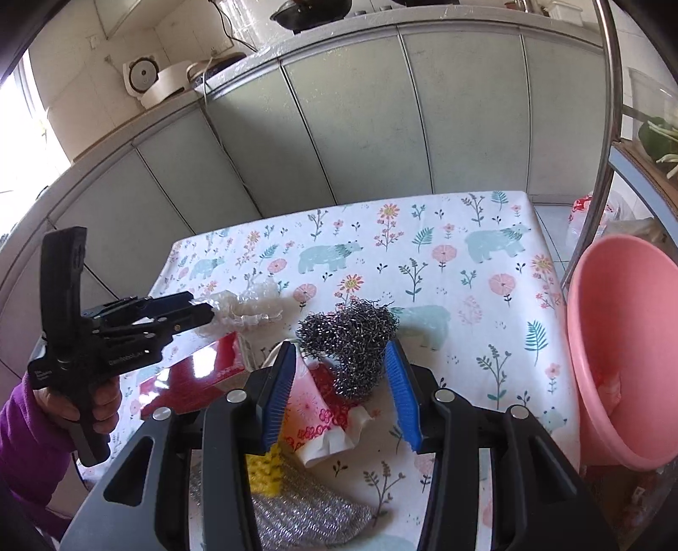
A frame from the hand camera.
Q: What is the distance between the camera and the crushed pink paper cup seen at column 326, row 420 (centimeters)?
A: Its depth is about 12.6 cm.
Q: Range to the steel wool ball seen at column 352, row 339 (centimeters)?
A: Estimated at 15.2 cm.
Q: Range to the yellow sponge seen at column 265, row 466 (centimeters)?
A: I'd say 11.2 cm.
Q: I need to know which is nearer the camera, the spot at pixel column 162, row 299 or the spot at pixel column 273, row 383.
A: The nearer one is the spot at pixel column 273, row 383.
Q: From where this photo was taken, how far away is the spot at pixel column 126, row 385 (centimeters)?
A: Roughly 23.0 cm from the viewpoint.
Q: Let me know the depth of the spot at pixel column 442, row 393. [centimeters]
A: It's 7.7 cm away.
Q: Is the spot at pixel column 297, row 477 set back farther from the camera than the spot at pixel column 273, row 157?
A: no
